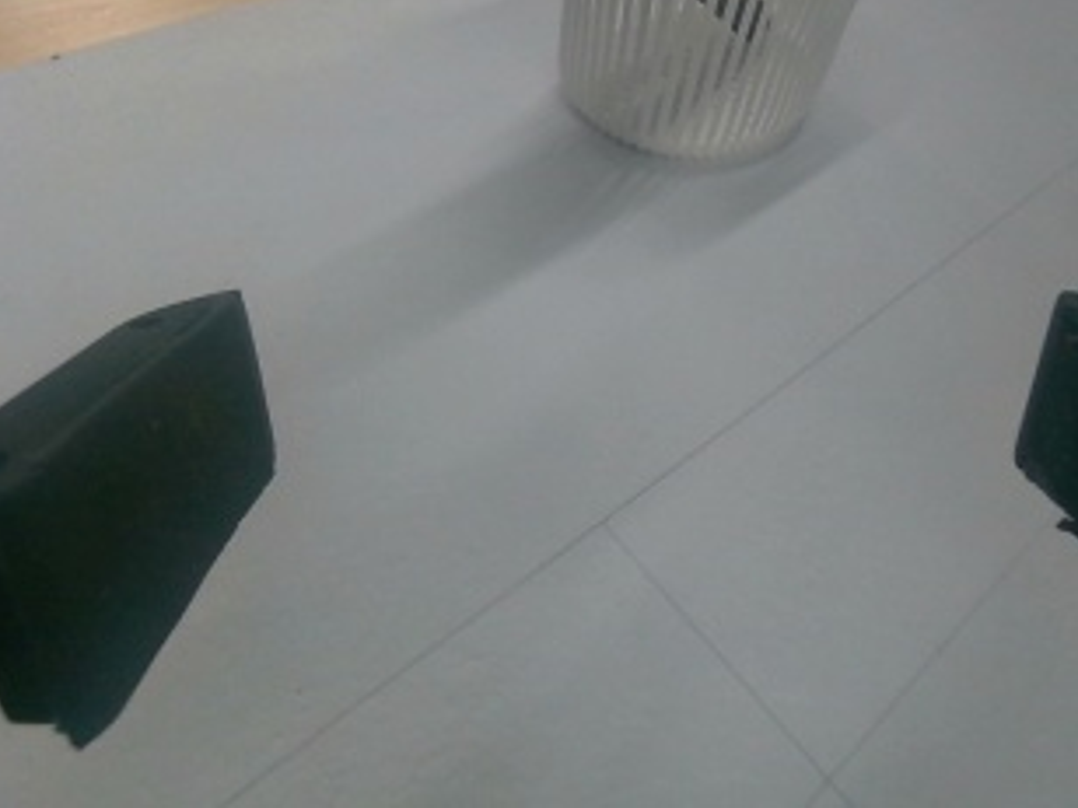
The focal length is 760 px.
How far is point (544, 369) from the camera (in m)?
0.262
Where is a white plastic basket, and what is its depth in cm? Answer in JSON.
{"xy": [694, 47], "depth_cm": 27.8}
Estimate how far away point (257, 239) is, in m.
0.277
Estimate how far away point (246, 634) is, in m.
0.202
